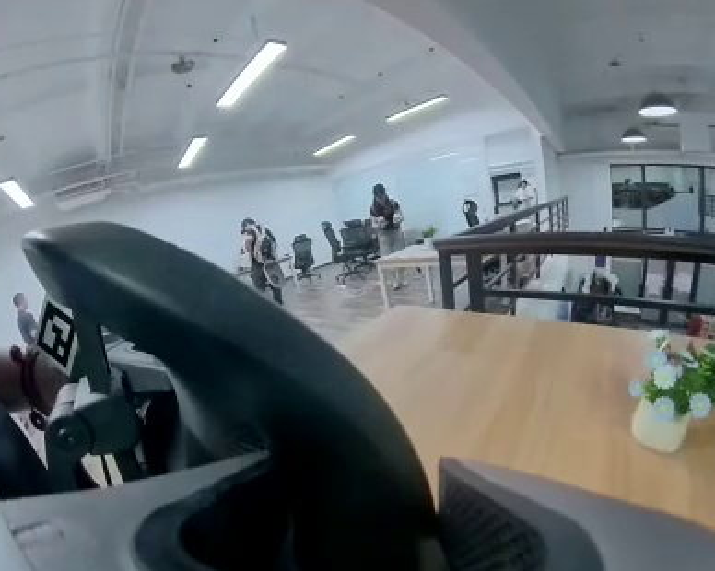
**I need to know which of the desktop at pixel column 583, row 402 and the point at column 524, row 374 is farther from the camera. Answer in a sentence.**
I'd go with the point at column 524, row 374.

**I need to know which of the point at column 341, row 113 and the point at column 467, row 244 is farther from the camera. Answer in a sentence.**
I'd go with the point at column 341, row 113.

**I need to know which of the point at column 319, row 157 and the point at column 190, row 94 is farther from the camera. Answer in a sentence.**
I'd go with the point at column 319, row 157.

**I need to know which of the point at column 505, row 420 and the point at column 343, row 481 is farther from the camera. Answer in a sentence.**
I'd go with the point at column 505, row 420.

